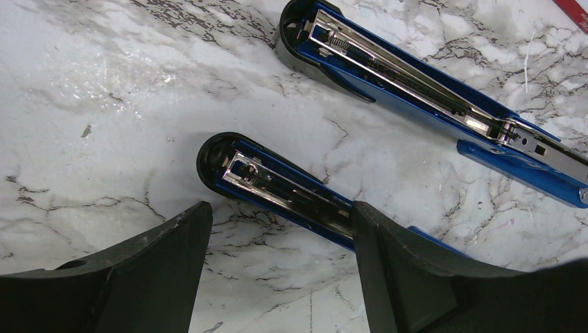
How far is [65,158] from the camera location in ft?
0.434

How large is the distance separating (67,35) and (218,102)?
0.066 m

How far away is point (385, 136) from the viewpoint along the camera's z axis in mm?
179

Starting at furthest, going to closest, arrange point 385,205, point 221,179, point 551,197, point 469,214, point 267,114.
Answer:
1. point 551,197
2. point 469,214
3. point 385,205
4. point 267,114
5. point 221,179

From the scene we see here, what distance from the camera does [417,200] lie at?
195 millimetres

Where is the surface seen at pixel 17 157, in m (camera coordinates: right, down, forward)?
(-0.119, -0.005, 0.127)

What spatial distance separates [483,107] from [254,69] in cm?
12.9

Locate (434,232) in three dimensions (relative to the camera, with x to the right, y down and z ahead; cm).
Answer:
(9.4, 4.2, 20.4)

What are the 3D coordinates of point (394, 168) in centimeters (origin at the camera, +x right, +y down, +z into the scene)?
(6.1, -0.1, 18.5)

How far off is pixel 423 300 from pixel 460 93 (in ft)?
0.428

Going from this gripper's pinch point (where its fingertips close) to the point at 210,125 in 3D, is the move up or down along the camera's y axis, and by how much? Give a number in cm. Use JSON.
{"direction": "up", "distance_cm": 4.1}

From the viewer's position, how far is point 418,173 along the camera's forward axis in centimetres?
19.1

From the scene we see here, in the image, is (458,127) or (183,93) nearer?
(183,93)

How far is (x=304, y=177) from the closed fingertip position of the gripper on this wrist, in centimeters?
1.9

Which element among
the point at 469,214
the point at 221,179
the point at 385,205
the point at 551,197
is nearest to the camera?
the point at 221,179

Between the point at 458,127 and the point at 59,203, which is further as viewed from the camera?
the point at 458,127

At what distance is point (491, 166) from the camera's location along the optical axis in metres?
0.209

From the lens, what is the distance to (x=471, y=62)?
0.188 meters

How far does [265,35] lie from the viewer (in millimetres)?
148

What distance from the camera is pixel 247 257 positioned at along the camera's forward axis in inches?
6.57

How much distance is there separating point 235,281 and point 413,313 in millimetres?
116

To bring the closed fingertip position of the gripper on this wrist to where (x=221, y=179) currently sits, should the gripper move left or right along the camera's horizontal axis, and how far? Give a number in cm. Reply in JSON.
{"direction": "left", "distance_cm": 2.5}

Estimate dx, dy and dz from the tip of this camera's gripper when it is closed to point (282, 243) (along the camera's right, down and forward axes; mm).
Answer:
(-1, 23, 23)

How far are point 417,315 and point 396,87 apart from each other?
4.24 inches

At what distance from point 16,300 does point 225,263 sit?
12.2 cm

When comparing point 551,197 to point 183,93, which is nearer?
point 183,93

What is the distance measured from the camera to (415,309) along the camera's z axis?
73 mm
